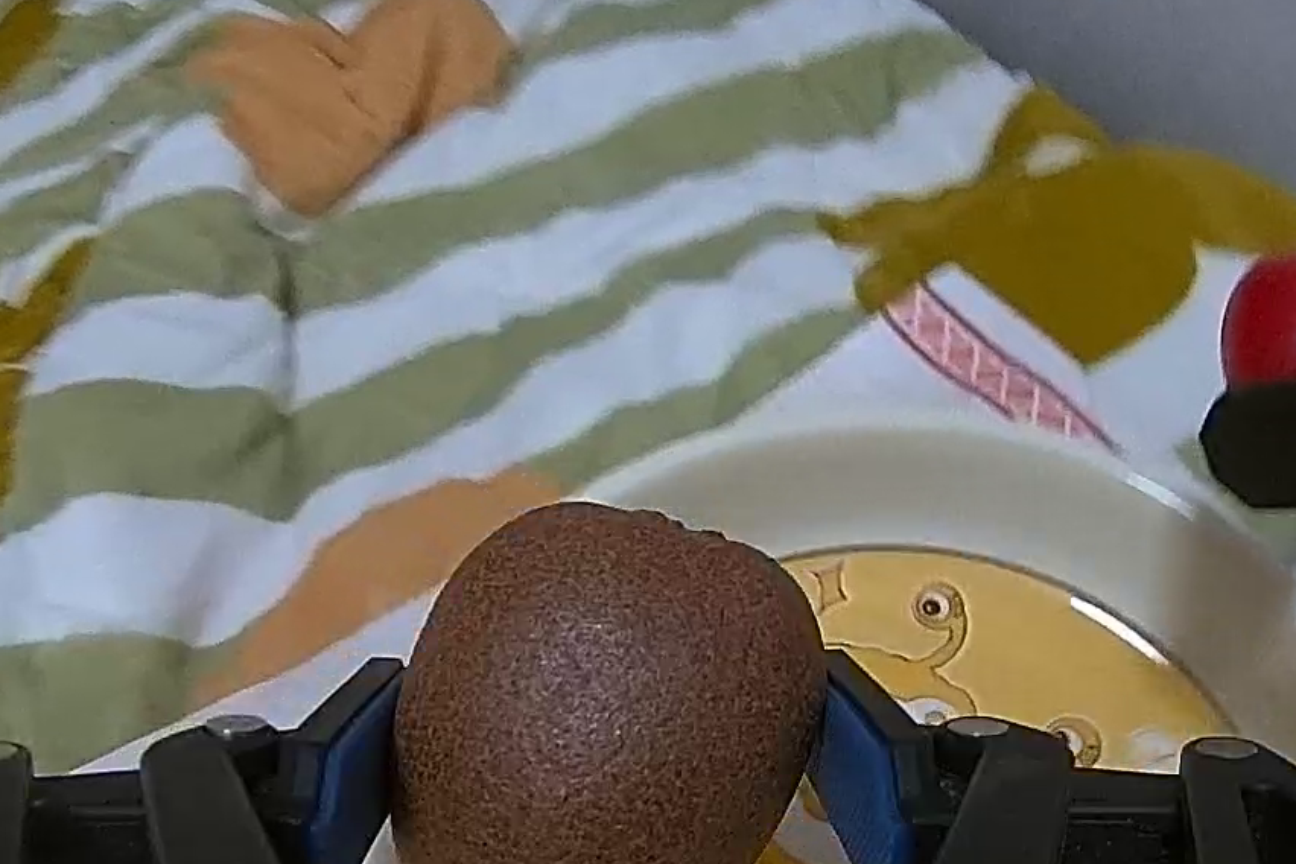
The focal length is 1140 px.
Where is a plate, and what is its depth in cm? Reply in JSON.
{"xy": [989, 482], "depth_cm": 24.0}
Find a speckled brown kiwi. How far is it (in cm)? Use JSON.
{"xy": [609, 749], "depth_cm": 12.0}
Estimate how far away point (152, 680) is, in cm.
42.9
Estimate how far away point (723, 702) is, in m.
0.126
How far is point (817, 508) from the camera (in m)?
0.247
